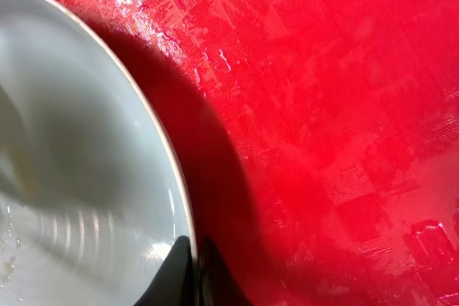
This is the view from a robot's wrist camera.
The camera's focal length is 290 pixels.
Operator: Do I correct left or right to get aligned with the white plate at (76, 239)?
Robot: Hmm, left.
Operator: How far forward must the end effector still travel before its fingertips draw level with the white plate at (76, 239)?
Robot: Roughly 2 centimetres ahead of the tips.
